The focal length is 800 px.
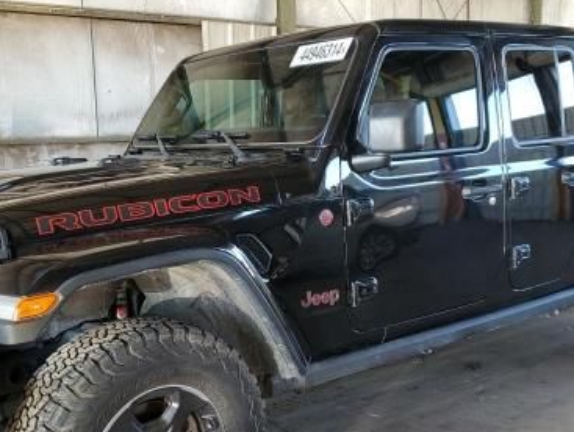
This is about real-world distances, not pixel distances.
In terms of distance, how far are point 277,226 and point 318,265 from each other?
0.22m

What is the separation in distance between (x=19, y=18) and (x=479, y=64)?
16.3 feet

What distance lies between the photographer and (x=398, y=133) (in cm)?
294

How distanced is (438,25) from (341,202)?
945 millimetres

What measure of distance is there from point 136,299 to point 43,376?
599mm

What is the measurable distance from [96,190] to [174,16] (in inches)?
232

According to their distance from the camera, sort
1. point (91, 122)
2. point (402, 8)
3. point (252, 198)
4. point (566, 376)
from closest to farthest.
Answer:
point (252, 198) → point (566, 376) → point (91, 122) → point (402, 8)

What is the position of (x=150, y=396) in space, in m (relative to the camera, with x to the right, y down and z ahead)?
(-0.40, 0.53, 2.29)

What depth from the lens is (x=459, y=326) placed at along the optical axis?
3321 mm

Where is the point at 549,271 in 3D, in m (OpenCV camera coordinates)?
(1.23, 0.26, 3.73)

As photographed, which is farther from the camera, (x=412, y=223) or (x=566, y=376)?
(x=566, y=376)

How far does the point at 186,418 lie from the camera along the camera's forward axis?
2403 millimetres

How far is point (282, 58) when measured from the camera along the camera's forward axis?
10.6 ft

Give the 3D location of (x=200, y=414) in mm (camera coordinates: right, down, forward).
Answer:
(-265, 610, 2416)

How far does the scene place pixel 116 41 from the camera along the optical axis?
7.70m

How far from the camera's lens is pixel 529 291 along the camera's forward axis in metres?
3.66

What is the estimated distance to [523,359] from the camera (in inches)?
181

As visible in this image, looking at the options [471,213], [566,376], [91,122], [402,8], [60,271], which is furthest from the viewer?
[402,8]

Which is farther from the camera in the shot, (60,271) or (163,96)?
(163,96)

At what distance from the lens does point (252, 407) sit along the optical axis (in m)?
2.51

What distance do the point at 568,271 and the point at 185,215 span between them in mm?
2178

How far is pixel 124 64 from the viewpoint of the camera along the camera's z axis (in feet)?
25.5
